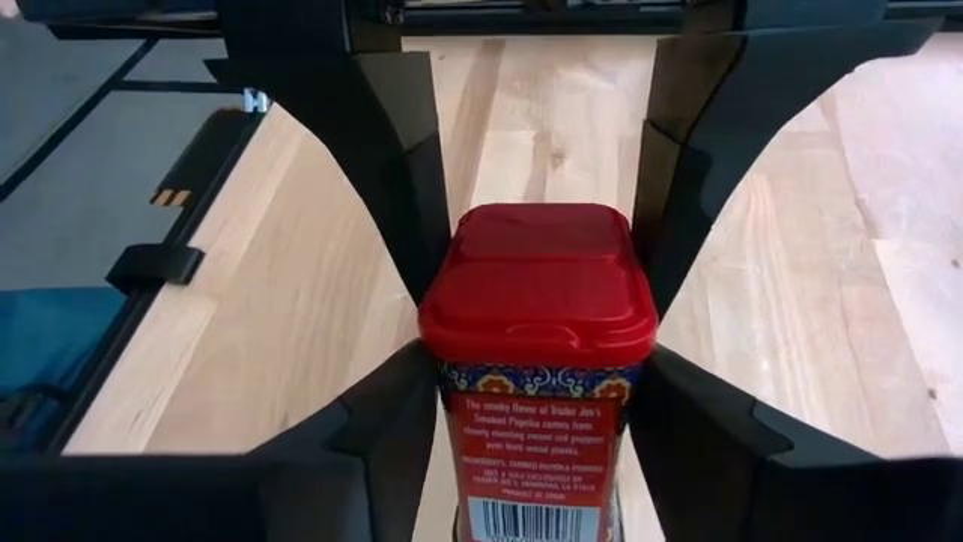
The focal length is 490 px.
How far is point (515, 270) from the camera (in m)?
0.101
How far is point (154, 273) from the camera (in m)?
0.304
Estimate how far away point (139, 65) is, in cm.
216.9
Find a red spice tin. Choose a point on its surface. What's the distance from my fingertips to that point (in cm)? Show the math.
Where the fingertips would meet: at (531, 357), depth: about 10.9 cm
Red spice tin: at (539, 321), depth: about 9.0 cm
Ahead = object depth - fingertip depth = 9.0 - 10.9 = -1.9 cm
Right of the fingertips: about 0.0 cm
Down from the fingertips: about -1.0 cm
Total distance = sqrt(ahead^2 + right^2 + down^2) = sqrt((-1.9)^2 + 0.0^2 + (-1.0)^2) = 2.1 cm
